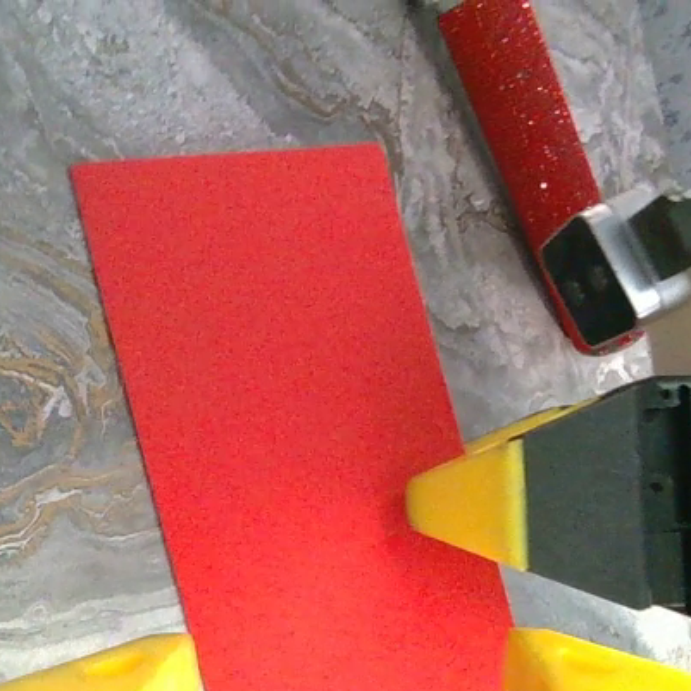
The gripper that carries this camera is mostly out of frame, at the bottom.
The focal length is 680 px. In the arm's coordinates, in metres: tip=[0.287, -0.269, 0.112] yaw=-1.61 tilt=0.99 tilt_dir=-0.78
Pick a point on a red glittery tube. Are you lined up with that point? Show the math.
Red glittery tube: at (491, 35)
Going straight down, the gripper lands at: (52, 624)
Offset right in the image ≈ 0.152 m
Offset up in the image ≈ 0.238 m
Image right, in the arm's axes = (cos(yaw), sin(yaw)) = (cos(-1.61), sin(-1.61)) = (-0.039, -0.999)
Image up, in the arm's axes = (-sin(yaw), cos(yaw)) = (0.999, -0.039)
Move = offset right · image right + offset up · image up = 0.152 · (-0.039, -0.999) + 0.238 · (0.999, -0.039) = (0.232, -0.161) m
Goal = tip + move = (0.287, -0.269) + (0.232, -0.161) = (0.519, -0.430) m
Length of the move = √(0.232² + (-0.161)²) = 0.282 m
Lined up (within 0.02 m)? 0.282 ≥ 0.02, so no
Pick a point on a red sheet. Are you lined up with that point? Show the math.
Red sheet: at (254, 271)
Going straight down, the gripper lands at: (52, 624)
Offset right in the image ≈ 0.054 m
Offset up in the image ≈ 0.106 m
Image right, in the arm's axes = (cos(yaw), sin(yaw)) = (cos(-1.61), sin(-1.61)) = (-0.039, -0.999)
Image up, in the arm's axes = (-sin(yaw), cos(yaw)) = (0.999, -0.039)
Move = offset right · image right + offset up · image up = 0.054 · (-0.039, -0.999) + 0.106 · (0.999, -0.039) = (0.104, -0.058) m
Goal = tip + move = (0.287, -0.269) + (0.104, -0.058) = (0.391, -0.327) m
Length of the move = √(0.104² + (-0.058)²) = 0.119 m
Lined up (within 0.02 m)? 0.119 ≥ 0.02, so no
